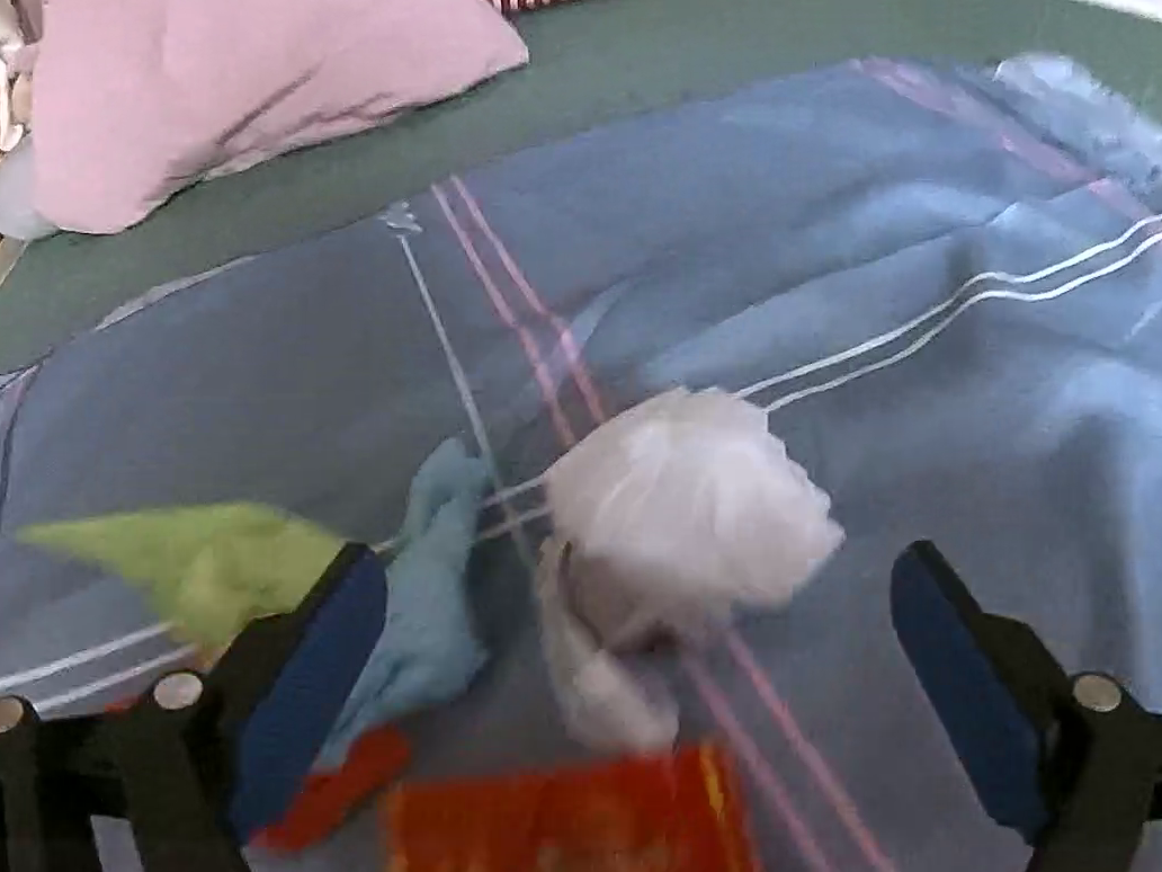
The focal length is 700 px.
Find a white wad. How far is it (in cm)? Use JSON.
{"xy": [693, 531], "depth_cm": 15.9}
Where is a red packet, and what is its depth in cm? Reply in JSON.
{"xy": [569, 863], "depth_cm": 13.1}
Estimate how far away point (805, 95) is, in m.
0.46
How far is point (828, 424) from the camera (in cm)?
24.3
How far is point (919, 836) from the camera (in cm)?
13.9
